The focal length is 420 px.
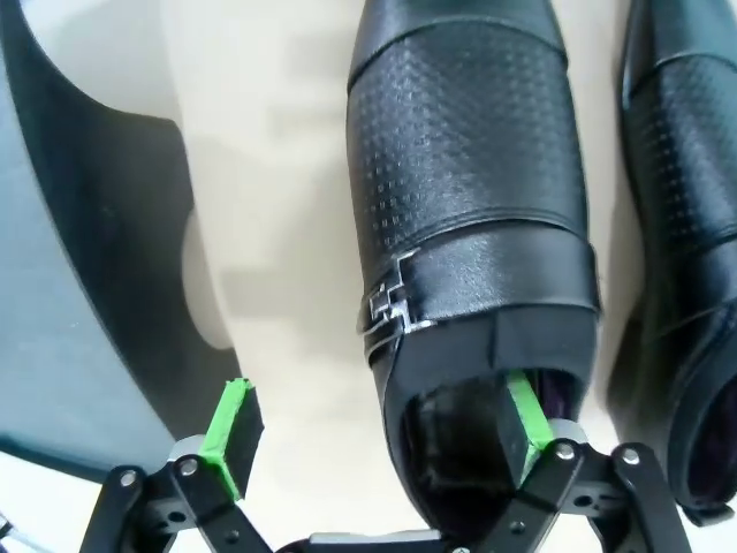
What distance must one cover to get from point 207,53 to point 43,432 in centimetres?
23.3

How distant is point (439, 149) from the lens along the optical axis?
4.83 inches

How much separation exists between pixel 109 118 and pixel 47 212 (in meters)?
0.048

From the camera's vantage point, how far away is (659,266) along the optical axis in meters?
0.146

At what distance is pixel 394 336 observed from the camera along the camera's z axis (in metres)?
0.126

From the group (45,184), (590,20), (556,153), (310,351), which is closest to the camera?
(45,184)

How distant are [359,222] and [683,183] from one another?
130 millimetres

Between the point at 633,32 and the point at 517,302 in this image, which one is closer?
the point at 517,302

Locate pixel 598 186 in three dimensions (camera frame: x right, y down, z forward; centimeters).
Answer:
(10.9, -4.9, 17.4)

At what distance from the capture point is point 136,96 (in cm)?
17.2

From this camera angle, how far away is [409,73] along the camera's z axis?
0.127m

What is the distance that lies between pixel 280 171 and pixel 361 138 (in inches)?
2.12

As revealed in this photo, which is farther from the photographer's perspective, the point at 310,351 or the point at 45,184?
the point at 310,351

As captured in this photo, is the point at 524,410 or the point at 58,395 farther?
the point at 58,395

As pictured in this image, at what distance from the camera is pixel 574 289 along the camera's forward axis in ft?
0.354

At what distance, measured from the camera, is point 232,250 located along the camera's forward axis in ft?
0.661

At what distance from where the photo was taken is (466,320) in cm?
11.1

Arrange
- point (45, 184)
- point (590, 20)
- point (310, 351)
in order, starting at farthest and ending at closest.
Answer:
point (310, 351)
point (590, 20)
point (45, 184)

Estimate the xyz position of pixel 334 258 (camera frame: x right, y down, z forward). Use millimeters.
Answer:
(-17, -15, 199)

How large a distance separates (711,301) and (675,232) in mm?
33

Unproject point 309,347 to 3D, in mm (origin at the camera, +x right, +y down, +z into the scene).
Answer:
(-32, 31, 219)

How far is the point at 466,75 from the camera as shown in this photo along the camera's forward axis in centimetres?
12.1

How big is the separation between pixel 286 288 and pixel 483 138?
0.411 feet
